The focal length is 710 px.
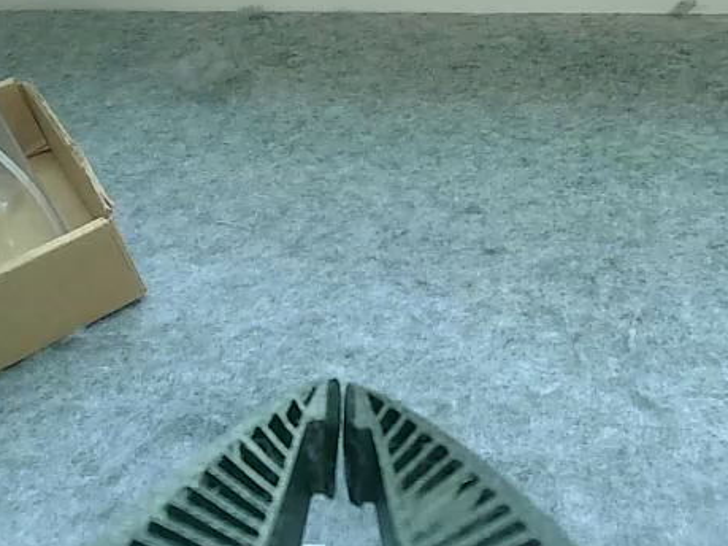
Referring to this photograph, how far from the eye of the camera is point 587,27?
0.40m

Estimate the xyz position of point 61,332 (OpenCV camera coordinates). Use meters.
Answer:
(-0.115, 0.023, 0.278)

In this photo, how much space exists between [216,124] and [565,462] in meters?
0.26

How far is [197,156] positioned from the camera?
36.3 cm

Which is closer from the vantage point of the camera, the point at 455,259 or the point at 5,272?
the point at 5,272

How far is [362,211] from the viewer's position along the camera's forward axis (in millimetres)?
313

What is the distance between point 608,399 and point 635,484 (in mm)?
30

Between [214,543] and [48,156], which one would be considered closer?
[214,543]

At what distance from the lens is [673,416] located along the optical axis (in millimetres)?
220

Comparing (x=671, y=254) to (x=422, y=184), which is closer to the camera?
(x=671, y=254)

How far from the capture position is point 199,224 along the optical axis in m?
0.32

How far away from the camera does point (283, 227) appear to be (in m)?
0.31

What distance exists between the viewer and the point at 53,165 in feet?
1.21

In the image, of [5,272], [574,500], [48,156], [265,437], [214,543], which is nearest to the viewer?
[214,543]

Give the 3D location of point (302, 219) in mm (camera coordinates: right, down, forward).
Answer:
(-27, -23, 315)

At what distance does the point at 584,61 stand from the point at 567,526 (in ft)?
0.85

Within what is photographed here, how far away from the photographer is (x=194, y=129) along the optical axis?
38.1 cm

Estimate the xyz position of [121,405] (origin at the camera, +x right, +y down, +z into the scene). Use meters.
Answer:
(-0.085, 0.046, 0.257)

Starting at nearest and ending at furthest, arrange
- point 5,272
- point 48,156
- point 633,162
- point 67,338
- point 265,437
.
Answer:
1. point 265,437
2. point 5,272
3. point 67,338
4. point 633,162
5. point 48,156

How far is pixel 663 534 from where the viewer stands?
7.70 inches

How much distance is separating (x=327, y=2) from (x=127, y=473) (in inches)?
12.99

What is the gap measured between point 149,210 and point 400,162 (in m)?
0.12
